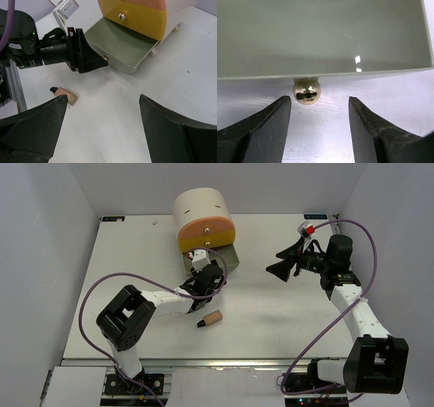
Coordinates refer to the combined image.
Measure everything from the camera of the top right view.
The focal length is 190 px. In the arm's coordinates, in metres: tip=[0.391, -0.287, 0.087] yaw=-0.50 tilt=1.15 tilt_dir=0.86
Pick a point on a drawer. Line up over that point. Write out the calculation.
Drawer: pixel (319, 34)
Spot straight below the gripper: (317, 101)
Gap right in the image ~ 0.020 m
Gap up in the image ~ 0.082 m
Image right, in the arm's axes = (cos(yaw), sin(yaw)) = (cos(-0.50), sin(-0.50)) = (0.878, -0.479)
Image up, in the arm's axes = (-sin(yaw), cos(yaw)) = (0.479, 0.878)
Move = gap right * image right + gap up * image up = 0.020 * (0.878, -0.479) + 0.082 * (0.479, 0.878) = (0.057, 0.062) m
Goal = tip + move = (0.391, -0.287) + (0.057, 0.062) = (0.448, -0.225) m
Distance to move = sqrt(0.057**2 + 0.062**2) = 0.084 m
Already lined up (within 0.02 m)? 0.084 >= 0.02, so no
